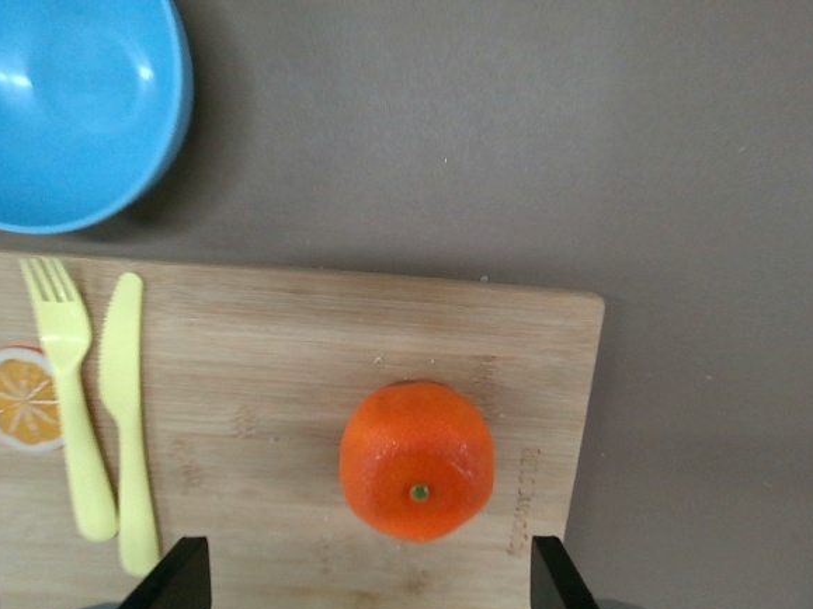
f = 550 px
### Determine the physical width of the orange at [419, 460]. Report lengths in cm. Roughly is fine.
I'd say 7 centimeters.

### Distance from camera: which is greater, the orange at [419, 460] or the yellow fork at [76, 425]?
The yellow fork is further.

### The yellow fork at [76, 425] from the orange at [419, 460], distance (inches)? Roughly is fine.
My estimate is 7 inches.

